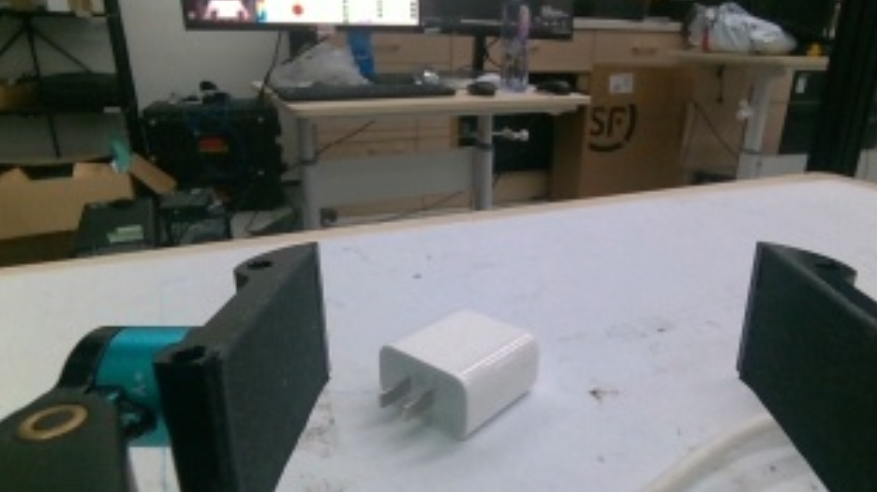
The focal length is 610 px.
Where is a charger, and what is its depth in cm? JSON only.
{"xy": [459, 369], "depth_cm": 22.8}
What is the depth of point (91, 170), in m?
2.190
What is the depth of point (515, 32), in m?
1.632
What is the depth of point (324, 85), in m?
1.538
